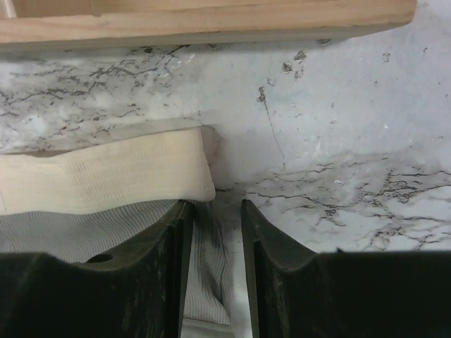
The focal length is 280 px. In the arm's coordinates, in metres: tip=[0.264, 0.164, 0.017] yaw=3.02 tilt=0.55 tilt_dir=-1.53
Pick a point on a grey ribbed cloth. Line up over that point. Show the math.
Grey ribbed cloth: pixel (71, 237)
Where the gripper would land: (217, 204)
Gap right in the picture ≈ -0.091 m
Gap up in the picture ≈ -0.024 m
Picture right, in the arm's axes = (cos(yaw), sin(yaw)) = (cos(3.02), sin(3.02)) = (-0.993, 0.121)
Picture up, in the arm's axes = (-sin(yaw), cos(yaw)) = (-0.121, -0.993)
Move = gap right × picture right + gap up × picture up = -0.091 × (-0.993, 0.121) + (-0.024) × (-0.121, -0.993) = (0.093, 0.013) m
New position = tip + move = (0.264, 0.164) + (0.093, 0.013) = (0.357, 0.177) m
Length of the move = √(0.093² + 0.013²) = 0.094 m
Lined up before moving (within 0.02 m)? 0.094 ≥ 0.02, so no
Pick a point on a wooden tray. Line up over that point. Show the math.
Wooden tray: pixel (33, 24)
Where the gripper would land: (217, 204)
Gap right in the picture ≈ -0.045 m
Gap up in the picture ≈ 0.082 m
Picture right, in the arm's axes = (cos(yaw), sin(yaw)) = (cos(3.02), sin(3.02)) = (-0.993, 0.121)
Picture up, in the arm's axes = (-sin(yaw), cos(yaw)) = (-0.121, -0.993)
Move = gap right × picture right + gap up × picture up = -0.045 × (-0.993, 0.121) + 0.082 × (-0.121, -0.993) = (0.035, -0.087) m
New position = tip + move = (0.264, 0.164) + (0.035, -0.087) = (0.299, 0.077) m
Length of the move = √(0.035² + (-0.087)²) = 0.094 m
Lined up before moving (within 0.02 m)? 0.094 ≥ 0.02, so no
